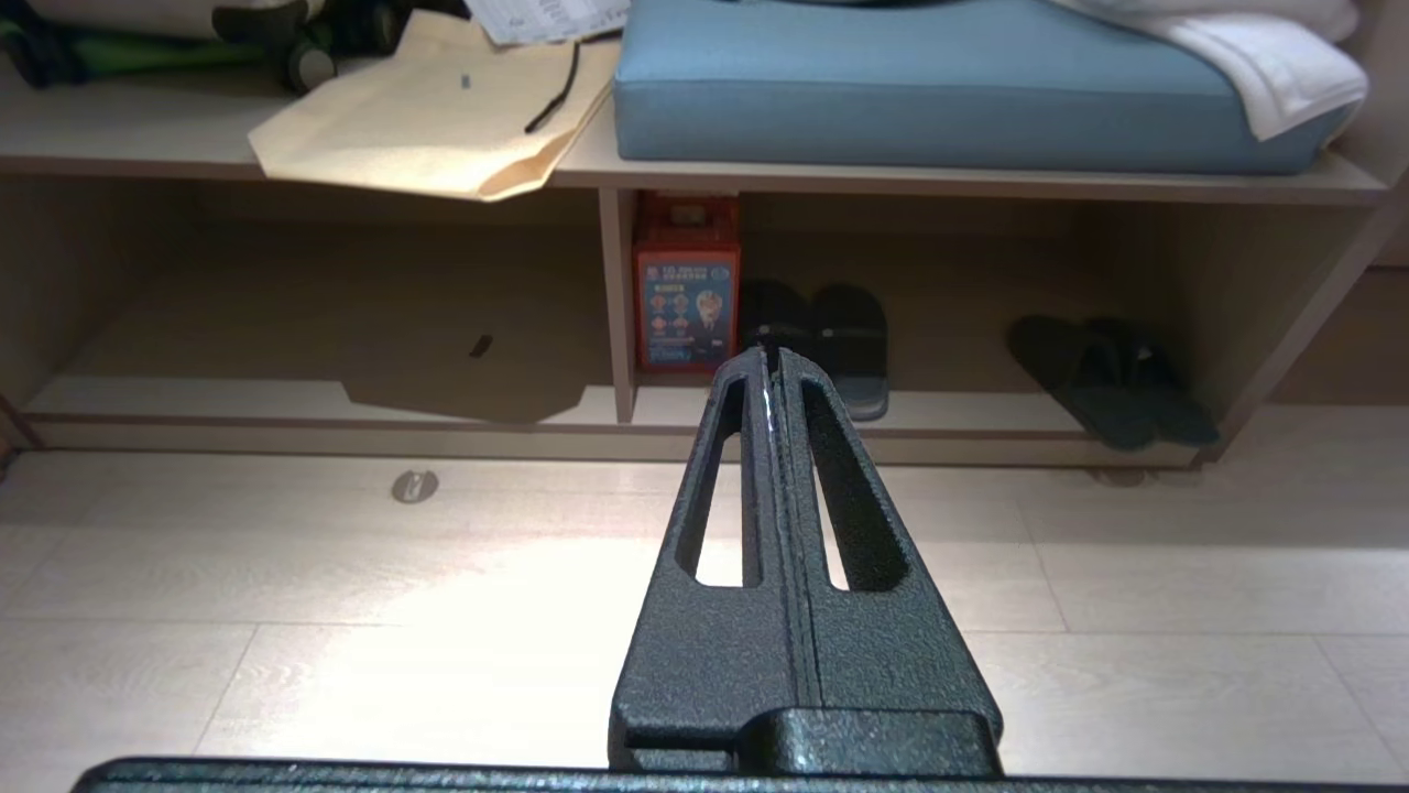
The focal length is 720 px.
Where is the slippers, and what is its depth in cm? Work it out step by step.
Position in the image: (1112, 381)
Opposite edges: (1046, 315), (1182, 444)
Apparent size = √((1182 - 1046)² + (444 - 315)²) = 187 px
Real size ≈ 26.5 cm
Distance = focal length × real size / apparent size = 720 × 26.5 / 187 = 102.0 cm
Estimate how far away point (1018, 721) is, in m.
0.741
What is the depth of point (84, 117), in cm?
76.8
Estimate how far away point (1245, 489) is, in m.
0.982
